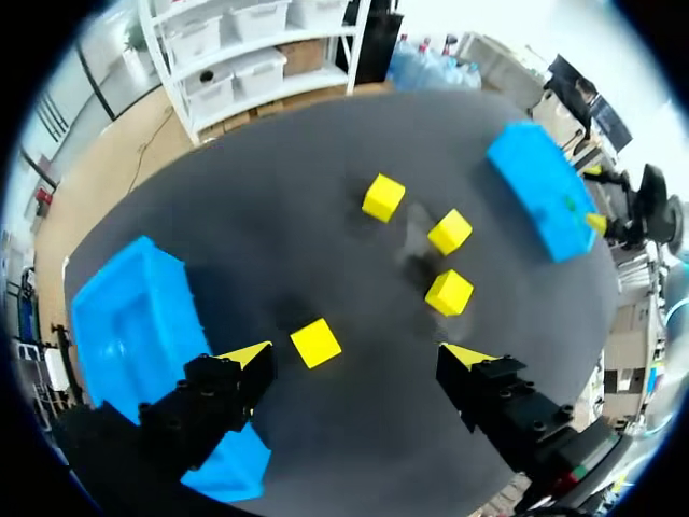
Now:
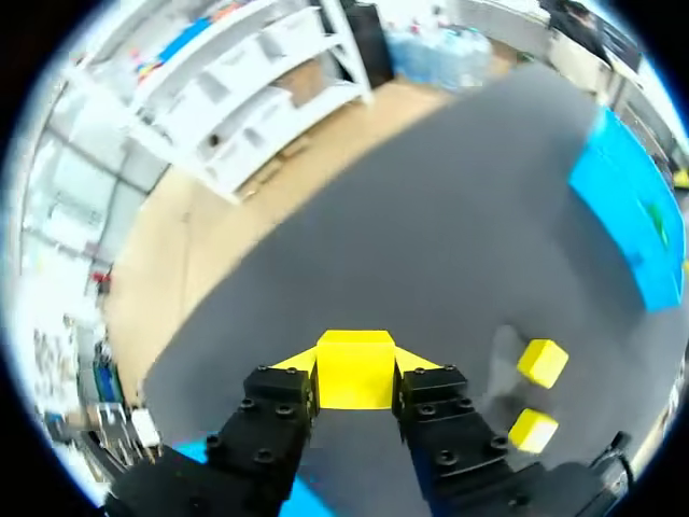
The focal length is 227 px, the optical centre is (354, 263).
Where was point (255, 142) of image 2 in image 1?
[236, 93]
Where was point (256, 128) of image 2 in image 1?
[244, 81]
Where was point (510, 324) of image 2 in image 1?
[423, 205]
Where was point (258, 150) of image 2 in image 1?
[236, 101]
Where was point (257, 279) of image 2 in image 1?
[239, 141]
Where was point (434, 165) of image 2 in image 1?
[388, 112]
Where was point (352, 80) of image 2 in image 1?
[346, 69]
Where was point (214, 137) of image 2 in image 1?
[208, 73]
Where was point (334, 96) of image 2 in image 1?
[322, 77]
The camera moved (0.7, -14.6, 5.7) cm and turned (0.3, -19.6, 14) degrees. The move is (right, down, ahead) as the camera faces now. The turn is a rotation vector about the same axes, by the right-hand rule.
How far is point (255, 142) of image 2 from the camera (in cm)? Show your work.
Match in image 1: (236, 93)
Lens distortion: too large to triangulate
Depth ≈ 108.8 cm
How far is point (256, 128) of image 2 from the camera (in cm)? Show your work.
Match in image 1: (244, 81)
Lens distortion: too large to triangulate
Depth ≈ 96.3 cm
